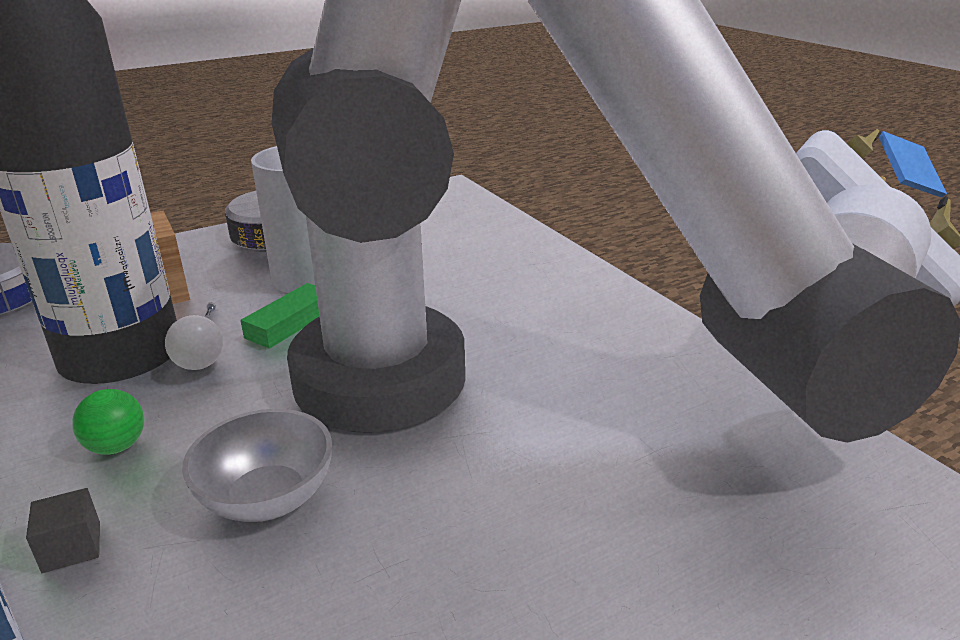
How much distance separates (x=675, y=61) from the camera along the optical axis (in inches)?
14.42

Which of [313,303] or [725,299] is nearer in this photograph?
[725,299]

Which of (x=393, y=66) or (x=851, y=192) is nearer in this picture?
(x=393, y=66)

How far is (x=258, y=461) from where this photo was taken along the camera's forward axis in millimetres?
455

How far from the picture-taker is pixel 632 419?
495mm

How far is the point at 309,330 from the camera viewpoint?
530mm

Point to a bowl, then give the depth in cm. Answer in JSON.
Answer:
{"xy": [258, 464], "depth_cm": 45.4}

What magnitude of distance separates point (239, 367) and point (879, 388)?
41.2 cm

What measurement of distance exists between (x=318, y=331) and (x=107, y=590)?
0.21 meters

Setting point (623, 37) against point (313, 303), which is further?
point (313, 303)

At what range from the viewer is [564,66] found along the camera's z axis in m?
4.44

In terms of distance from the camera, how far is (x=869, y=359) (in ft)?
1.24

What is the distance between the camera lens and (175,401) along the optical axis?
519 mm

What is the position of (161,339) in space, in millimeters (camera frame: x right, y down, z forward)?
(-231, 14, 554)

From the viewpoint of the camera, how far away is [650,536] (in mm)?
408

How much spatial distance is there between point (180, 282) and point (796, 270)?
47.7 centimetres

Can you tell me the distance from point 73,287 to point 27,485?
0.424 feet

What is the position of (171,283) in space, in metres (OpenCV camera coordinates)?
(-0.254, -0.030, 0.630)
